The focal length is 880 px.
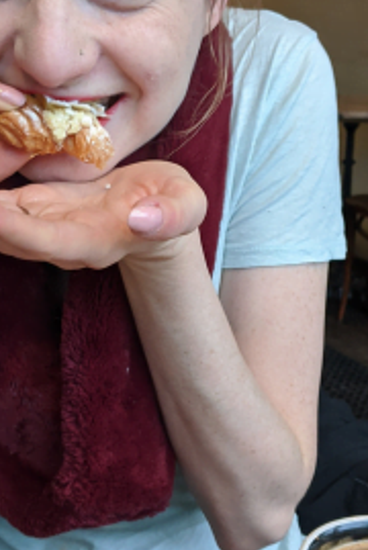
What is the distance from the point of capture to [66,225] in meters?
0.68

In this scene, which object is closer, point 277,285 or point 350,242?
point 277,285

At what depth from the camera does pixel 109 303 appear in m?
0.90

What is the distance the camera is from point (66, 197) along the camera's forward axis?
2.59 feet

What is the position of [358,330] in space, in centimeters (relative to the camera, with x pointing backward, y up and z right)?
(-389, -24, 76)

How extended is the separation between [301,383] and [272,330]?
0.07 meters

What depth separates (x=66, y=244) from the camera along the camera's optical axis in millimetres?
676

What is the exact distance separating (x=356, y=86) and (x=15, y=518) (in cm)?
414

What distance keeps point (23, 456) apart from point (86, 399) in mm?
97

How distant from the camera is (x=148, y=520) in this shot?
3.26 feet

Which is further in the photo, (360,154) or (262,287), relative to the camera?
(360,154)

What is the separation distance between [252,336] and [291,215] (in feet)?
0.49

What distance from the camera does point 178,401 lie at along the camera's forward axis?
2.88 feet

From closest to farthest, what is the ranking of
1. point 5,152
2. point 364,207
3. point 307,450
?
point 5,152
point 307,450
point 364,207

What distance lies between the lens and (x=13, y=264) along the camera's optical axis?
37.7 inches

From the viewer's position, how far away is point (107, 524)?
925 mm

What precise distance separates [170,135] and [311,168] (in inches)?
7.5

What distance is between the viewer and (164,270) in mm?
781

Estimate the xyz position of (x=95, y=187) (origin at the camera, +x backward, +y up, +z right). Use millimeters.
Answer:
(-818, 82, -83)

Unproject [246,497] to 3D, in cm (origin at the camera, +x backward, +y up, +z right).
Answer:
(-89, -22, 6)

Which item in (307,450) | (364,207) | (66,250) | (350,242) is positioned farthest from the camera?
(350,242)

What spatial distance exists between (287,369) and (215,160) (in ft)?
0.80
